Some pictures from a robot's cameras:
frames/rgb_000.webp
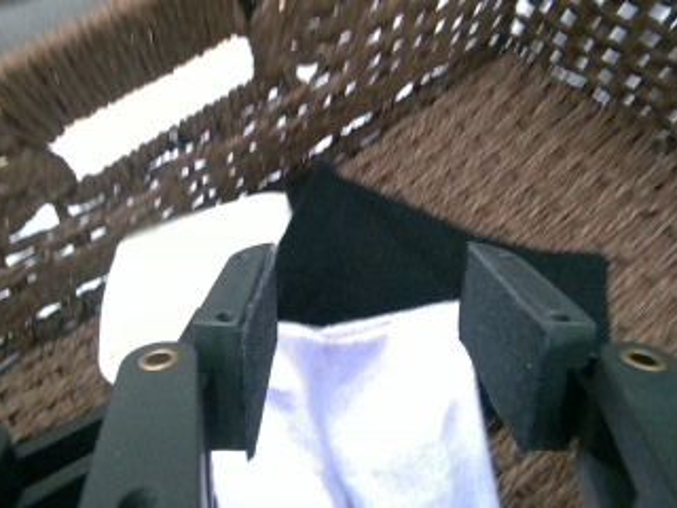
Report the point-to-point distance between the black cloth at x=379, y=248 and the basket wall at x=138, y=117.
0.100m.
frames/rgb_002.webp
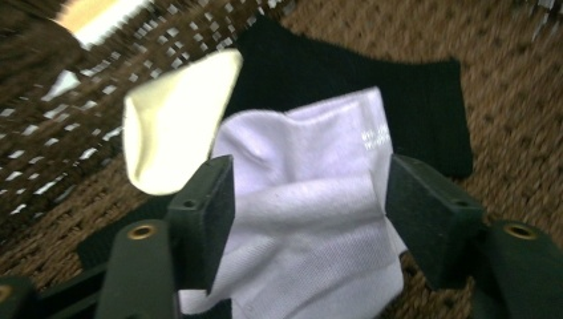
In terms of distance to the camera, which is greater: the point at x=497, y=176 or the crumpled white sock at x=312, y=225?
The point at x=497, y=176.
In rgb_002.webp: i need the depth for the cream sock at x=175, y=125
0.172m.
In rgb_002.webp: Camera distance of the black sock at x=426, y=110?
0.166m.
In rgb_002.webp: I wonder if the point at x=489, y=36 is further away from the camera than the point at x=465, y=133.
Yes.
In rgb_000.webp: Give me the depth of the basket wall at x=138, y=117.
0.165m.
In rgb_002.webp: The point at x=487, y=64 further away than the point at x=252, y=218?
Yes.
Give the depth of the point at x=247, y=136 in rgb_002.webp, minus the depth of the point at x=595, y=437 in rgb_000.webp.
0.063m.
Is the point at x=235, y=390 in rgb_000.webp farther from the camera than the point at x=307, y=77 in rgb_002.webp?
No.
